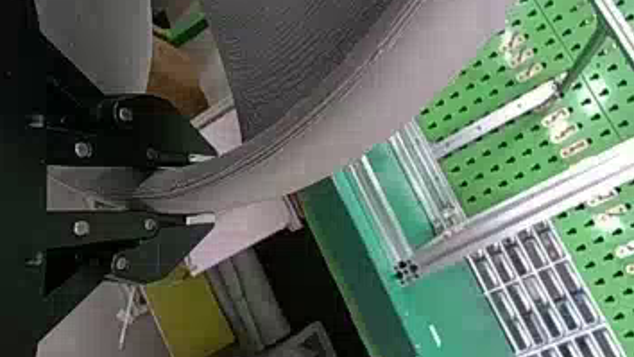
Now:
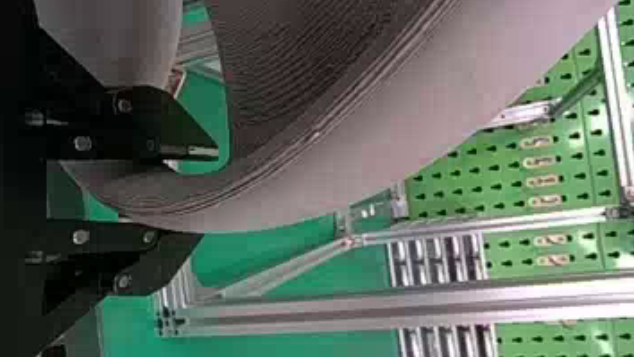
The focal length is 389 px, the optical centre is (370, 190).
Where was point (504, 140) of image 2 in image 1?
[527, 126]
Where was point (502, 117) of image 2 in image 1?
[518, 106]
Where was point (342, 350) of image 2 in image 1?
[479, 331]
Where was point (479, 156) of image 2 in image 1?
[510, 147]
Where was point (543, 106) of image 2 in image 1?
[550, 86]
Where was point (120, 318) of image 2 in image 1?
[382, 267]
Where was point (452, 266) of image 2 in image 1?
[528, 245]
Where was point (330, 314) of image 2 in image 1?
[541, 206]
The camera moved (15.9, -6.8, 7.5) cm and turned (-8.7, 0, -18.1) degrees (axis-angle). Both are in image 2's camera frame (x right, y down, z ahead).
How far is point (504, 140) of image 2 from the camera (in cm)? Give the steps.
Match in image 1: (527, 126)
Lens distortion: small
Without the rotation = (527, 126) rotated by (8.7, 0, 18.1) degrees = (553, 119)
Parallax in x = 553 - 504 = 49 px
Pixels from centre = 553 - 370 = 183 px
Depth = (focal length × move right - pixels from centre × move ahead) / parallax = (389 × 15.9 - 183 × 7.5) / 49 = (6185.1 - 1372.5) / 49 = 4812.6 / 49 = 98.2 cm
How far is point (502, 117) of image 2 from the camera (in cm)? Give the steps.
Match in image 1: (518, 106)
Lens distortion: small
Without the rotation = (518, 106) rotated by (8.7, 0, 18.1) degrees = (552, 96)
Parallax in x = 552 - 502 = 50 px
Pixels from centre = 552 - 370 = 182 px
Depth = (focal length × move right - pixels from centre × move ahead) / parallax = (389 × 15.9 - 182 × 7.5) / 50 = (6185.1 - 1365) / 50 = 4820.1 / 50 = 96.4 cm
